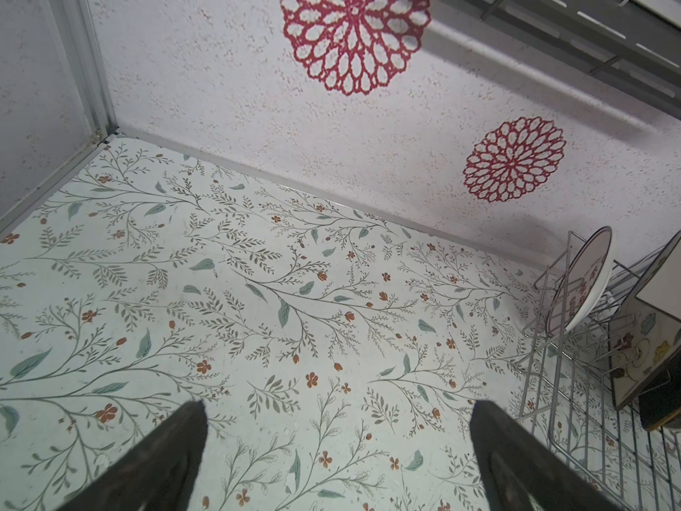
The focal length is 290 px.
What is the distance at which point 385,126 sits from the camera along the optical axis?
511mm

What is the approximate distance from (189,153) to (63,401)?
0.41 metres

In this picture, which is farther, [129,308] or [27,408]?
[129,308]

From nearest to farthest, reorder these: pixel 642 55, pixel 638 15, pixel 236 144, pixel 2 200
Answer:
1. pixel 642 55
2. pixel 638 15
3. pixel 2 200
4. pixel 236 144

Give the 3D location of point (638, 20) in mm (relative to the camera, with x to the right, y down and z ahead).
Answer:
(361, -265, 348)

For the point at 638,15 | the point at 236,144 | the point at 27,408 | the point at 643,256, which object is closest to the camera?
the point at 27,408

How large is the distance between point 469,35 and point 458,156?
18.4 cm

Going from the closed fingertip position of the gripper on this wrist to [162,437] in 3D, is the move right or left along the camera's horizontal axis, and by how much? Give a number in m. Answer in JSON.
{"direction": "left", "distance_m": 0.043}

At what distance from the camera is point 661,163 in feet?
1.71

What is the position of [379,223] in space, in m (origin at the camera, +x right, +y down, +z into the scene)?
(0.076, -0.060, 0.576)

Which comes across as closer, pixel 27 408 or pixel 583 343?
pixel 27 408

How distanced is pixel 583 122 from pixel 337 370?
21.77 inches

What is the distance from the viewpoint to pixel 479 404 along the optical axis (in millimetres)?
97

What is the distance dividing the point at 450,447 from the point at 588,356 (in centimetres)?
38.1

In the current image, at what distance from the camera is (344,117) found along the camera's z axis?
0.50 meters

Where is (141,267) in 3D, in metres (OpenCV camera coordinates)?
(-0.258, 0.014, 0.371)

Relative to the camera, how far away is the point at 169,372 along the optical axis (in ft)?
1.03

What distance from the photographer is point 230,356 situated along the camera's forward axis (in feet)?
1.13

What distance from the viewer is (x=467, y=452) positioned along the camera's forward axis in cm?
36.7

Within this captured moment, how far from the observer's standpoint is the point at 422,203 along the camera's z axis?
2.046 ft

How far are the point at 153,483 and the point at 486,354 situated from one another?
506 mm

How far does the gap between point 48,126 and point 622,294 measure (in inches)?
48.18

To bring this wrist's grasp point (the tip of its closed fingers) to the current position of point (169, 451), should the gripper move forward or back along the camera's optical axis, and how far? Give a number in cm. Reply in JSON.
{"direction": "back", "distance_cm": 2.6}

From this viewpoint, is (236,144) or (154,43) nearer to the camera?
(154,43)

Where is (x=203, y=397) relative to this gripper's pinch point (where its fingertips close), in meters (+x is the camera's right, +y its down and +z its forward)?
(-0.147, 0.094, 0.216)

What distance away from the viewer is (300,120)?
0.51m

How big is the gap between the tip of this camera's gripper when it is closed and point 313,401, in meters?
0.28
